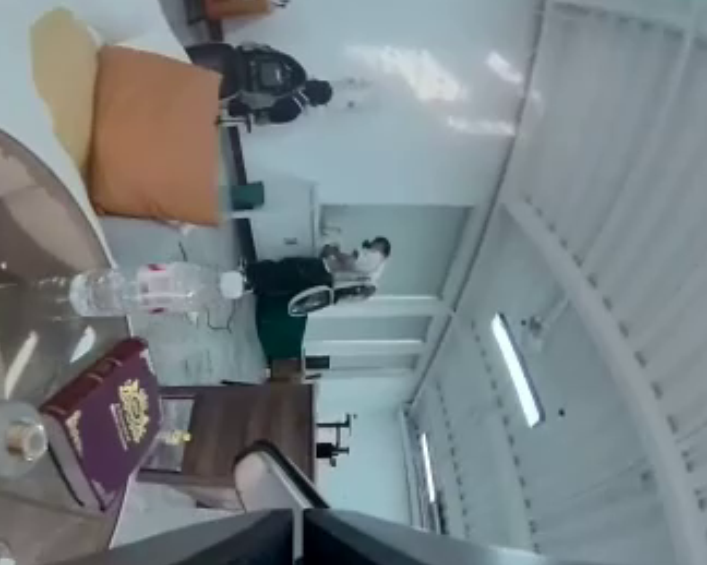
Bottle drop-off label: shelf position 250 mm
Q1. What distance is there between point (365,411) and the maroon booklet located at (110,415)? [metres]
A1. Around 5.51 m.

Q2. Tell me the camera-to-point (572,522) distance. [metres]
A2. It's about 2.15 m away.

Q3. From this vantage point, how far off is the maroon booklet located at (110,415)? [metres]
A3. Approximately 0.34 m.

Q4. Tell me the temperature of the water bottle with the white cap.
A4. Can't tell from the photo.

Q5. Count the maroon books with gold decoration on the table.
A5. There is one maroon book with gold decoration.

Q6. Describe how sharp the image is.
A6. Somewhat soft and blurry.

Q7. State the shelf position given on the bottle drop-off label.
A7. 250 mm

